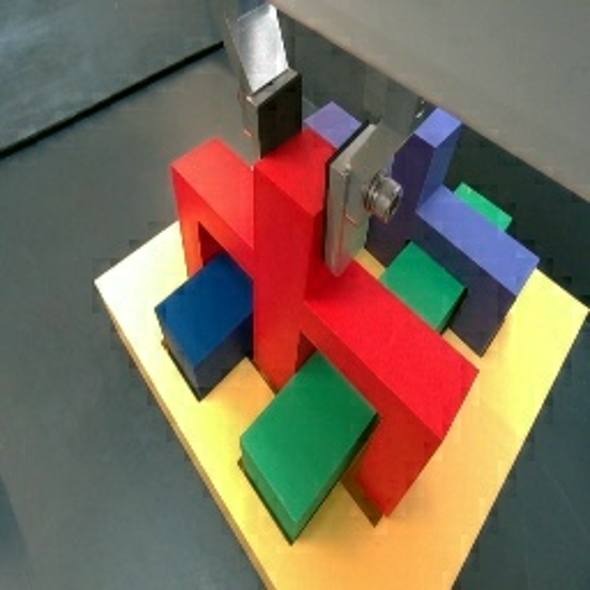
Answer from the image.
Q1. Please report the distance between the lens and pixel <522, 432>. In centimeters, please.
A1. 19.4 cm.

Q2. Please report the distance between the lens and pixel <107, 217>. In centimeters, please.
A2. 33.1 cm.

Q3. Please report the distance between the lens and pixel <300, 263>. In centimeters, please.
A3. 13.1 cm.

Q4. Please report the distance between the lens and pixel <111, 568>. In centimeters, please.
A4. 20.4 cm.

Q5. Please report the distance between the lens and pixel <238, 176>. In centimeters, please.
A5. 18.0 cm.

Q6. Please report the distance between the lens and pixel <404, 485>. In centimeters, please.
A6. 14.5 cm.

